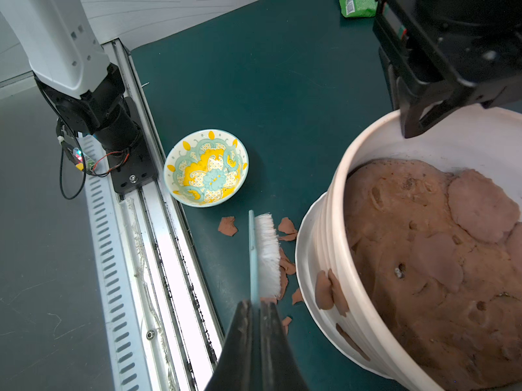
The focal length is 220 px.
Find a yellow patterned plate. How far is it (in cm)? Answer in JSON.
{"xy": [206, 166], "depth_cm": 37.9}
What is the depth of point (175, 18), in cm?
55.9
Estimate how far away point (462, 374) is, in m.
0.16
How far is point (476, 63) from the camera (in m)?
0.11
